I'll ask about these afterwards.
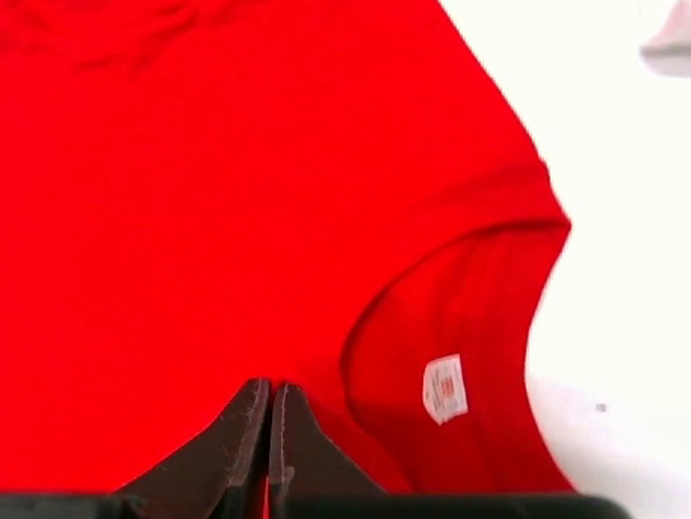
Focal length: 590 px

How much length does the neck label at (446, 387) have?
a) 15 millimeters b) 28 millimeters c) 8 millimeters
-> b
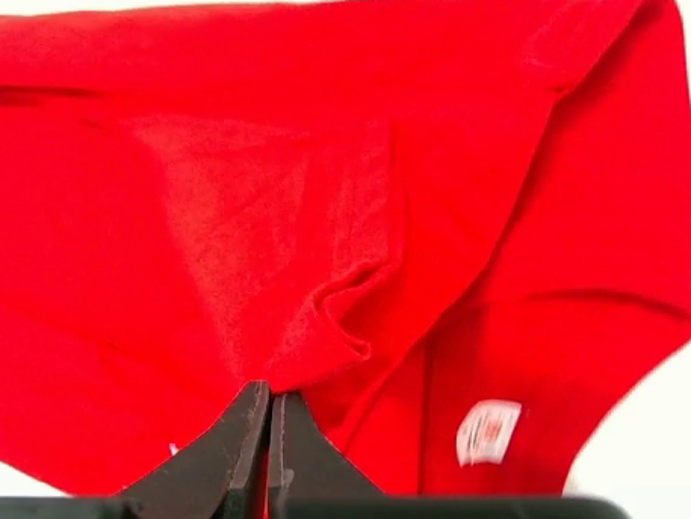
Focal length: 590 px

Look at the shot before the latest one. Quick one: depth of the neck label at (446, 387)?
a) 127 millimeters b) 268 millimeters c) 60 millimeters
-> b
